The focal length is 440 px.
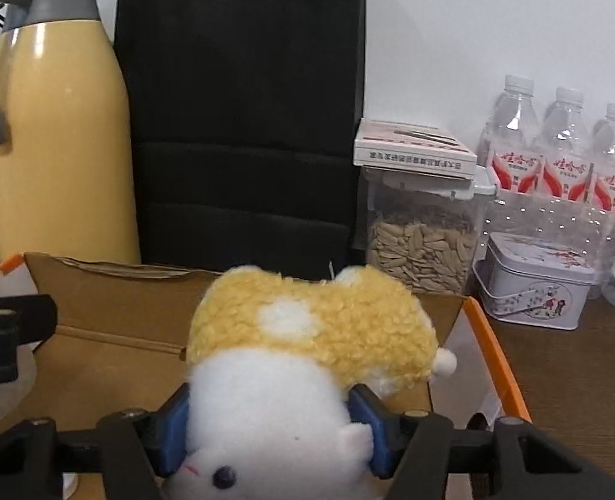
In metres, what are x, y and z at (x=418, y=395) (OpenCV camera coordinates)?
(0.075, 0.095, 0.274)

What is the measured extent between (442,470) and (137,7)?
46.1 centimetres

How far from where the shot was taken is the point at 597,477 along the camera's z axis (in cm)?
5.7

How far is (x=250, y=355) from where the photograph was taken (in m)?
0.126

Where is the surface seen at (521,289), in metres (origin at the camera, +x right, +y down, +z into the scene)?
(0.197, 0.032, 0.366)

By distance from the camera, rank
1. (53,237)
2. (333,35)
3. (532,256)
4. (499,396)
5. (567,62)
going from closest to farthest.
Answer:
(499,396), (53,237), (333,35), (532,256), (567,62)

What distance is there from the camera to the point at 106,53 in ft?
1.011

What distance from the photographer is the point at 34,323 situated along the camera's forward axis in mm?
137

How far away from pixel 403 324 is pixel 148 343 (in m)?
0.218

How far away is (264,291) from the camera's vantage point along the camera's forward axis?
5.73 inches

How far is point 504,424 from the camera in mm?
86

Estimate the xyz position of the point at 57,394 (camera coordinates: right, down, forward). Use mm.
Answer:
(-169, 95, 249)

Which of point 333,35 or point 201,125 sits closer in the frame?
point 333,35

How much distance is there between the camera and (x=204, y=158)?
40.9 cm

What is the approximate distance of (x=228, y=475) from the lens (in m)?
0.090

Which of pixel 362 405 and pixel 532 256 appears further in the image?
pixel 532 256

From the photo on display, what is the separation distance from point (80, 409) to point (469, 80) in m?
0.481

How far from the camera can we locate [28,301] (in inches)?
5.38

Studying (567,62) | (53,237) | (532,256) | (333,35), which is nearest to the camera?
(53,237)

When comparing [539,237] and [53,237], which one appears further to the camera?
[539,237]

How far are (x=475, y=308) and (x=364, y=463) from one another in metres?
0.171

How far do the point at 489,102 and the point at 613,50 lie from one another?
18.4cm

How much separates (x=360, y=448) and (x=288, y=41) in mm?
345
